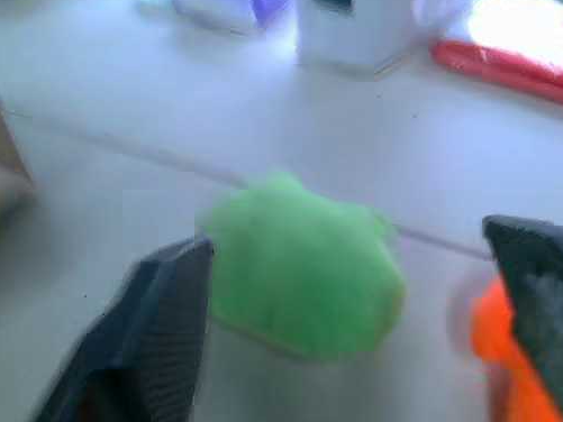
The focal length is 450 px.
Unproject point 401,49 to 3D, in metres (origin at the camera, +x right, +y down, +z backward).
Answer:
(0.103, -0.138, -0.376)

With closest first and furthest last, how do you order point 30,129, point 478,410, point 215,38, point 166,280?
point 166,280, point 478,410, point 30,129, point 215,38

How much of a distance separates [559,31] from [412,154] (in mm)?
215

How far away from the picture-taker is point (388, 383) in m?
0.166

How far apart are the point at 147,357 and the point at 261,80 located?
0.317 metres

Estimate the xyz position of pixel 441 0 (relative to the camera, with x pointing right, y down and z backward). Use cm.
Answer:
(13.8, -18.2, -37.5)

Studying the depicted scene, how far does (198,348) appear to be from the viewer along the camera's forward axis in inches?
3.53

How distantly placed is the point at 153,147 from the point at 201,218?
78mm

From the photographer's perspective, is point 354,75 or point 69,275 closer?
point 69,275

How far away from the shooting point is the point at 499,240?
0.317 ft

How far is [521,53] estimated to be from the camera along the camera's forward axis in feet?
1.097

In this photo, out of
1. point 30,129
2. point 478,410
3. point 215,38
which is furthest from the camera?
point 215,38

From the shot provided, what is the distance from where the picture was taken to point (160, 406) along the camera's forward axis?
0.069 meters

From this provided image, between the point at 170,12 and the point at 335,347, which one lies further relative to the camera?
the point at 170,12

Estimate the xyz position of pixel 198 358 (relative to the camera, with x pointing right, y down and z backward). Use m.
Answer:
(-0.017, 0.030, -0.089)

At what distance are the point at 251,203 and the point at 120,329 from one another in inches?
4.68

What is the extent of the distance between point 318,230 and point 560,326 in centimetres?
10.6

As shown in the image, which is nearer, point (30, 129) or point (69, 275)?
point (69, 275)

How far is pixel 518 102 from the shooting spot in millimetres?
331

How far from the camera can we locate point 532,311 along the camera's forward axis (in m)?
0.082

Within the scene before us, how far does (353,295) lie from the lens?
16.2 centimetres

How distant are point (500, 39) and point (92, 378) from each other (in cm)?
39.2

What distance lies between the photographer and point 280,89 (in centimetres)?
34.7
